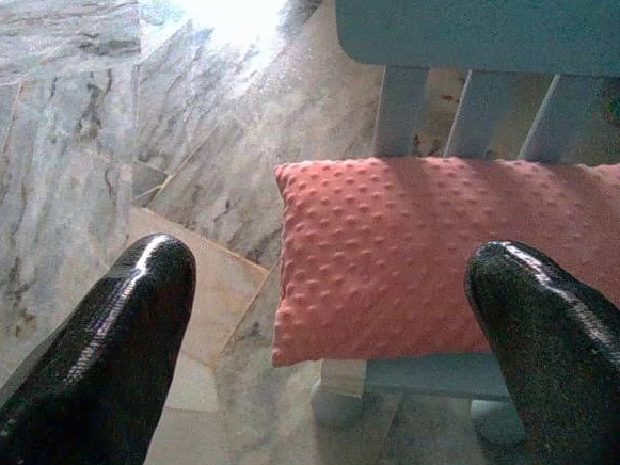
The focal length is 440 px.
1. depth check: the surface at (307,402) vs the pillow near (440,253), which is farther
The surface at (307,402) is farther.
